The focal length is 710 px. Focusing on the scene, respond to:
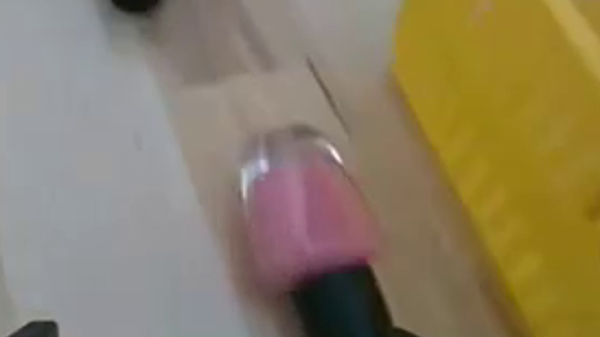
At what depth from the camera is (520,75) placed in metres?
0.14

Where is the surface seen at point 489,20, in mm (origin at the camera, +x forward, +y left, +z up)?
(138, -32, 26)

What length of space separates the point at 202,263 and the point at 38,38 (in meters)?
0.07

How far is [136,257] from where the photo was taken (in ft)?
0.46

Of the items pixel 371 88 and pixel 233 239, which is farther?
pixel 371 88

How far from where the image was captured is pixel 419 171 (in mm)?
171

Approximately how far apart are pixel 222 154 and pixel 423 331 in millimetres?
56

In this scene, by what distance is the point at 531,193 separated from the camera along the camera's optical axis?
0.14m

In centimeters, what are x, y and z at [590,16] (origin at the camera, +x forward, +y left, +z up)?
(19.4, -6.8, 3.6)

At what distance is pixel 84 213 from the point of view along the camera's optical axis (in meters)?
0.14

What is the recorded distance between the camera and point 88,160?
5.91 inches

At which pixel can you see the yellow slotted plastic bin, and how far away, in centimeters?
(585,121), 12.4 centimeters

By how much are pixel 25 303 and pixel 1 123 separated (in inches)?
1.69

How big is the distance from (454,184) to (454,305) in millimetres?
28

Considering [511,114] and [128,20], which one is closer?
[511,114]

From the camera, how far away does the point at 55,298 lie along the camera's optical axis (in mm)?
132

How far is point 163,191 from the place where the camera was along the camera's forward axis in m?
0.15

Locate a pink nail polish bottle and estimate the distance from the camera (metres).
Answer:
(309,263), 0.138 metres
